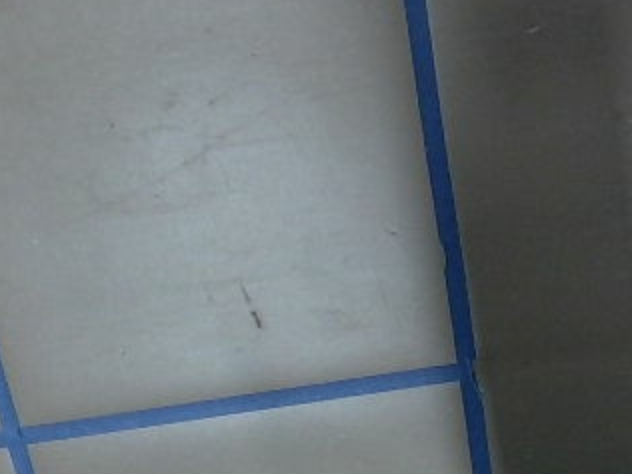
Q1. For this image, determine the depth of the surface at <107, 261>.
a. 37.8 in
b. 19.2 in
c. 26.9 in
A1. b

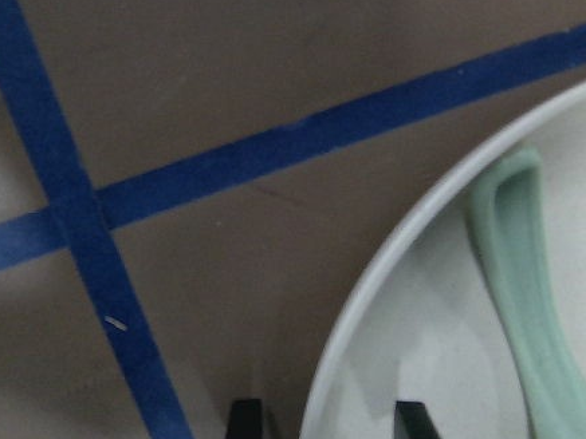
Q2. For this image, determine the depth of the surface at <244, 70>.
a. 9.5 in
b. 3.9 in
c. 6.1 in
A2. c

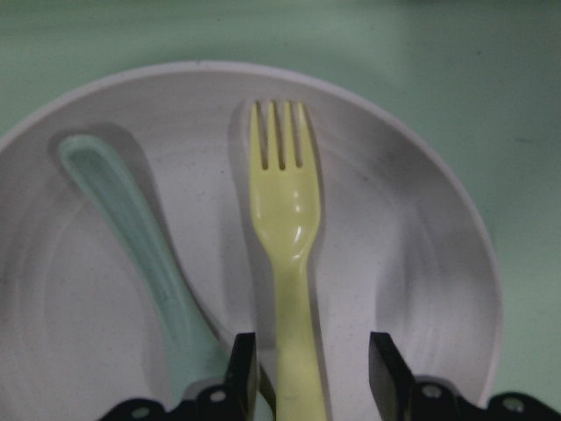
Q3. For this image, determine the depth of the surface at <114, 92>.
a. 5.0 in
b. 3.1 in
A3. a

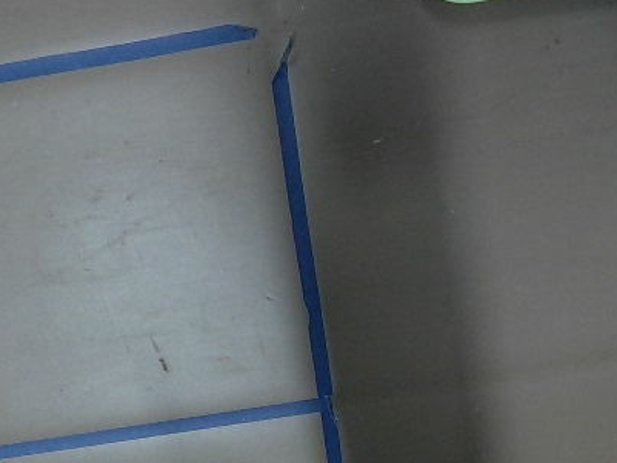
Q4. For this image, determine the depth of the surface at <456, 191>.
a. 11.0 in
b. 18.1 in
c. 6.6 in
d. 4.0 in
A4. b

